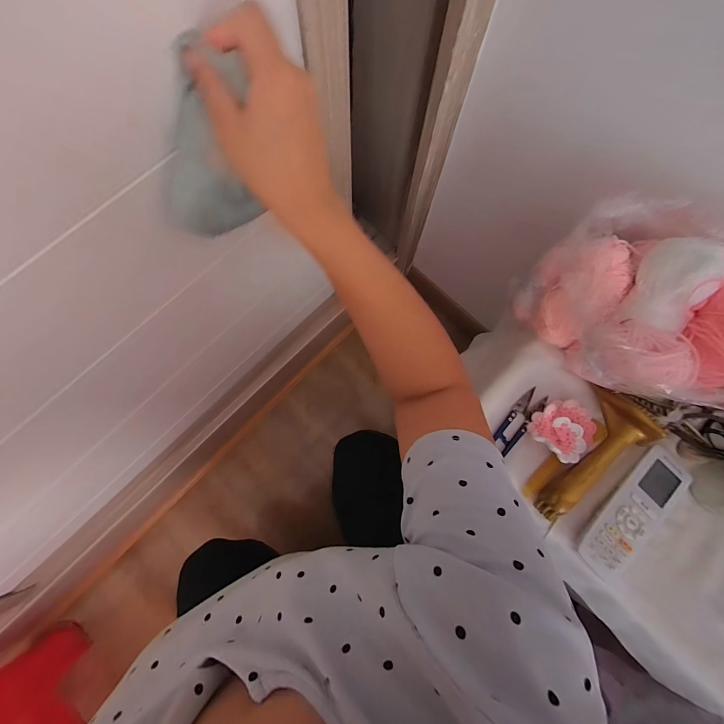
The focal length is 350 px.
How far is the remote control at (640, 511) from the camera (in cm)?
36.9
